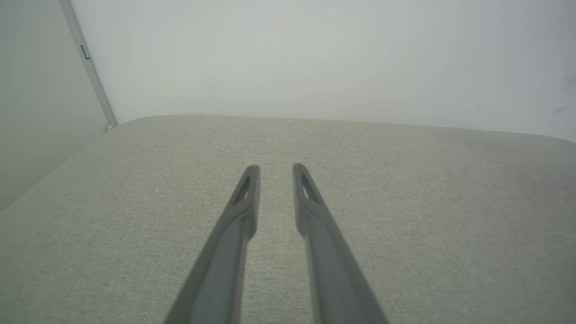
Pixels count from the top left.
the slanted grey metal strip at (87, 68) depth = 58.3 centimetres
range to the white wall at (314, 59) = 58.2 centimetres
the desk at (135, 202) z distance from camera = 25.9 centimetres
d(the slanted grey metal strip at (87, 68), the desk at (135, 202)) = 56.7 centimetres
camera depth of the spot at pixel (140, 292) = 17.9 centimetres
